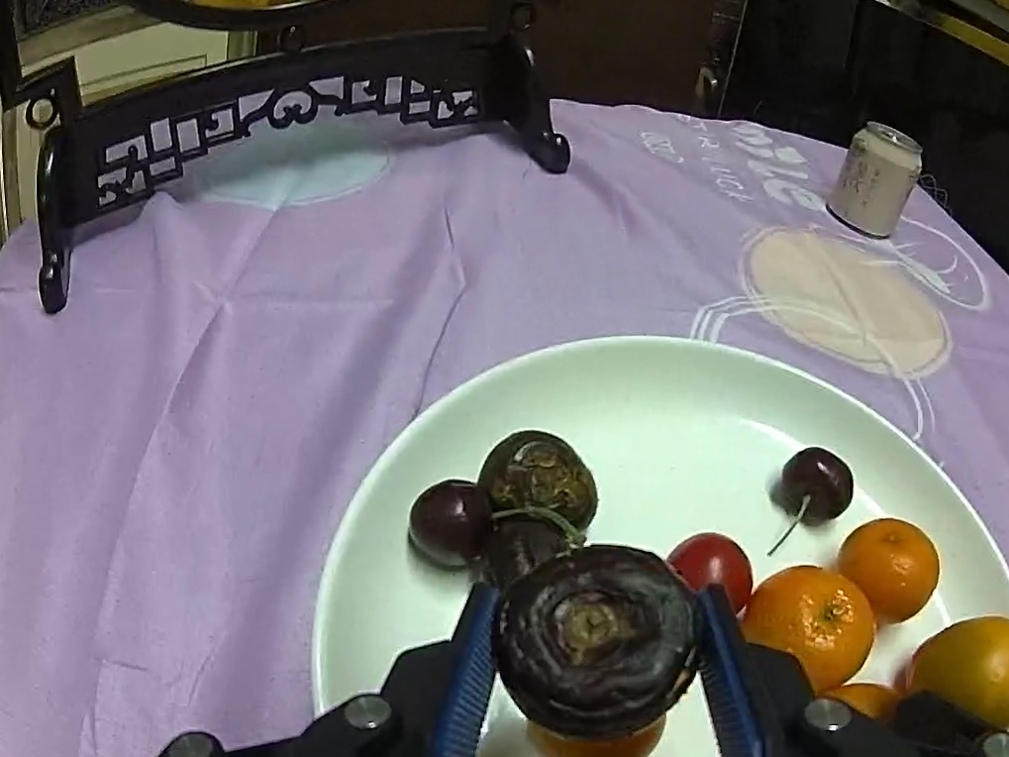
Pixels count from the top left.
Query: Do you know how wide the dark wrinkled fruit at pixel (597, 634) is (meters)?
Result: About 0.038 meters, judging by the image.
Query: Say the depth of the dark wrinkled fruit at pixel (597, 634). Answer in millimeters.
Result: 108 millimeters or so.
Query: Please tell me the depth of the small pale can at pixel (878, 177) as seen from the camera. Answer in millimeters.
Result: Roughly 426 millimeters.
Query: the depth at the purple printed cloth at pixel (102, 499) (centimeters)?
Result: It's 18.7 centimeters away.
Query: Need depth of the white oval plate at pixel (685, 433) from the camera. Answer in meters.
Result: It's about 0.252 meters away.
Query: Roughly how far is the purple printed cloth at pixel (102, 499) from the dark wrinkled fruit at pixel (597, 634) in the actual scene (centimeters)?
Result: Somewhere around 21.7 centimeters.
